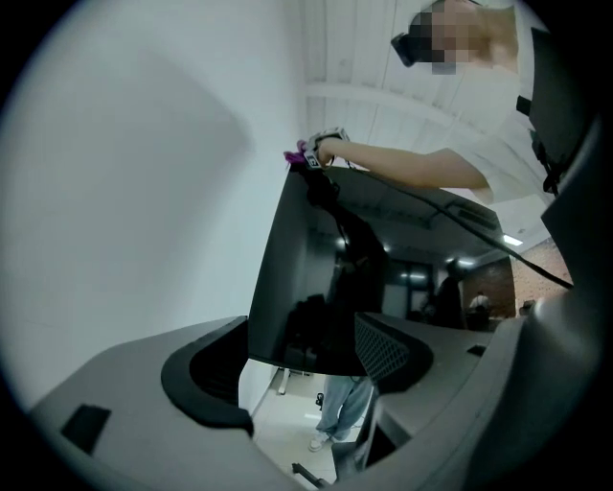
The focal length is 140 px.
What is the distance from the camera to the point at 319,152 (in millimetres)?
408

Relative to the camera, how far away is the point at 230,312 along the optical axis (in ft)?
1.297

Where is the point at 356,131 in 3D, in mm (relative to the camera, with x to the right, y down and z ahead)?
(574, -1267, 1314)

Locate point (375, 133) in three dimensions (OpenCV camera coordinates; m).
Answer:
(0.786, -1.243, 1.274)

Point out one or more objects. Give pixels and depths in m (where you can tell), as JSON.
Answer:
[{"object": "tv", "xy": [325, 279]}, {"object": "cloth", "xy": [298, 156], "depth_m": 0.522}]

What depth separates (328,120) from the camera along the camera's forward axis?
1.251 m

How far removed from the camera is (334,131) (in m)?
0.386

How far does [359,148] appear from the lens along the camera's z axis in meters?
0.332

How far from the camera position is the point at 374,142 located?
54.39 inches

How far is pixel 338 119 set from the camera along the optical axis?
1223 mm

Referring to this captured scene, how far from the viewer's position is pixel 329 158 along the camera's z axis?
42.3 cm
